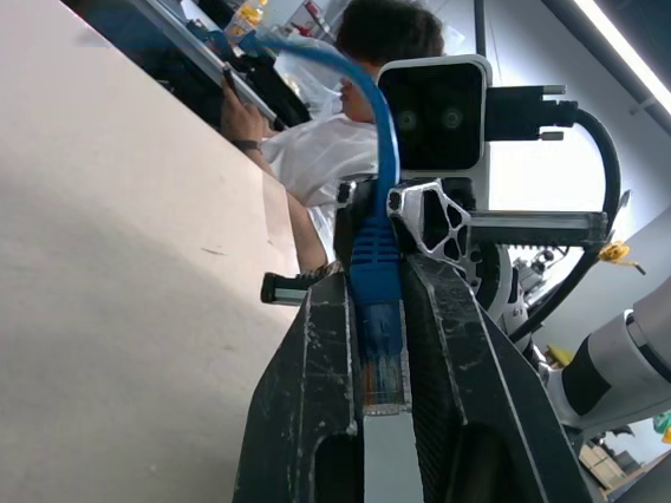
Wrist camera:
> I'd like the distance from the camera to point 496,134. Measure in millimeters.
171 mm
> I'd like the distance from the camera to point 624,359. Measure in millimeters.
292 mm
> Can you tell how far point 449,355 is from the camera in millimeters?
64 mm
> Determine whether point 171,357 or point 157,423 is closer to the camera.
point 157,423
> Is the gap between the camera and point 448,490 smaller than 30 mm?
no
